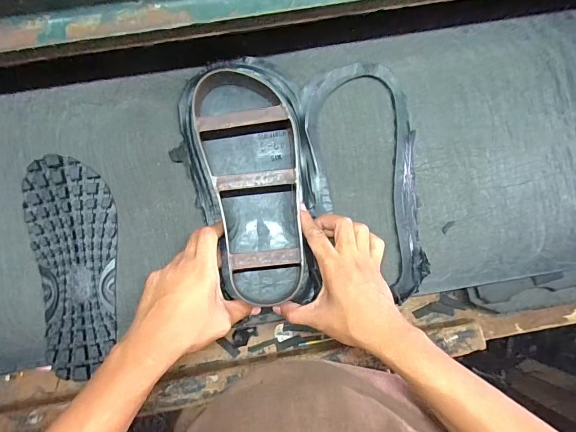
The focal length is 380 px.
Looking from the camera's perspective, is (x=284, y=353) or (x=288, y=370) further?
(x=284, y=353)

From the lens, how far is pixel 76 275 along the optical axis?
1.374ft

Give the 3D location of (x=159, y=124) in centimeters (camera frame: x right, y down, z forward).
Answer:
(-15.7, -11.1, 44.6)

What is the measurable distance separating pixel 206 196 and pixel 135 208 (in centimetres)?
8.6

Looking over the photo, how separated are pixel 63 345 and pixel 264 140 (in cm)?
32.9

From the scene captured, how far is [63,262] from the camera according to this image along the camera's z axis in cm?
41.7

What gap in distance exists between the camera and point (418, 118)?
0.479m

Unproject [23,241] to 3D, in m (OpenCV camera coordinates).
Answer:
(-0.307, 0.030, 0.414)

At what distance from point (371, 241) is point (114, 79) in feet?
1.175

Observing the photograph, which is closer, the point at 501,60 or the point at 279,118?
the point at 279,118

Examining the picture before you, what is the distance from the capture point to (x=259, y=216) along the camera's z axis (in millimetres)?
445

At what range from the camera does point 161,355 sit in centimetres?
33.4

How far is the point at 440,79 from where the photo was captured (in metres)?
0.483

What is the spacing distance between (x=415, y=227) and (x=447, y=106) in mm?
154

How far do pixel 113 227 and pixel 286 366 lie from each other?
25.5 centimetres

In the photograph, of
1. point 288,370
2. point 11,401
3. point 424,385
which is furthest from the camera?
point 11,401

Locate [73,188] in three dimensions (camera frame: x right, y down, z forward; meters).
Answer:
(-0.252, -0.033, 0.423)

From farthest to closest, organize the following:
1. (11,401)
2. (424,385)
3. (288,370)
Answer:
1. (11,401)
2. (288,370)
3. (424,385)

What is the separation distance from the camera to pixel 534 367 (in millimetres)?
1390

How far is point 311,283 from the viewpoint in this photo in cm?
44.5

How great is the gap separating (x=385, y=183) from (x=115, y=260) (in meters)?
0.335

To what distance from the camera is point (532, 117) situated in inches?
19.36
